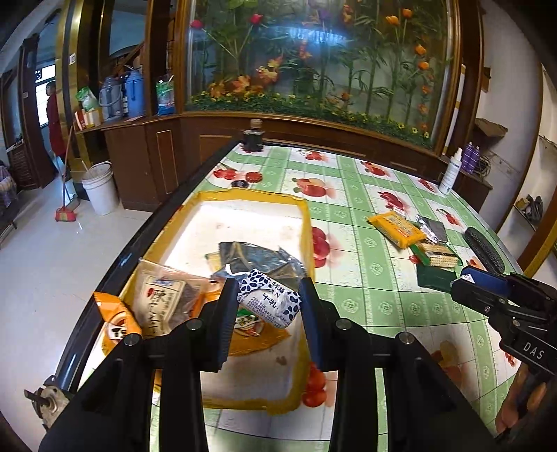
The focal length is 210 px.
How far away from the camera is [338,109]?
112.6 cm

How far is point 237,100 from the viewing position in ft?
3.758

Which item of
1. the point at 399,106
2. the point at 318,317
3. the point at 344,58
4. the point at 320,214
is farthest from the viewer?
the point at 399,106

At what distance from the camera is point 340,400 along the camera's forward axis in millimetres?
44

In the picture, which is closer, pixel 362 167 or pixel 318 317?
pixel 318 317

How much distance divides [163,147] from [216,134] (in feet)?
1.243

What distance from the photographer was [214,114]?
1157 mm

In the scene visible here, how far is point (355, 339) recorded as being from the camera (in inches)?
2.62

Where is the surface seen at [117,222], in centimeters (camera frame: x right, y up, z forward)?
(-119.6, 4.4, 140.7)

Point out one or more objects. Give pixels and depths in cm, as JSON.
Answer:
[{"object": "yellow tray", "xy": [306, 223], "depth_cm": 29.9}]

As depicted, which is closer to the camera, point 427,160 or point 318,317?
point 318,317

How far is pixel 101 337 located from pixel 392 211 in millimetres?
528

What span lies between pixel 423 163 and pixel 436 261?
4.248ft

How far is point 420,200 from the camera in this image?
18.73 inches

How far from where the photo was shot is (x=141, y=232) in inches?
11.82

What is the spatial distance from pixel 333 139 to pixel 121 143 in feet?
4.666

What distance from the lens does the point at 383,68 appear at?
91.2cm

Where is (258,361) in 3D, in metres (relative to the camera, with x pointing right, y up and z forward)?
(-0.009, -0.129, 0.180)
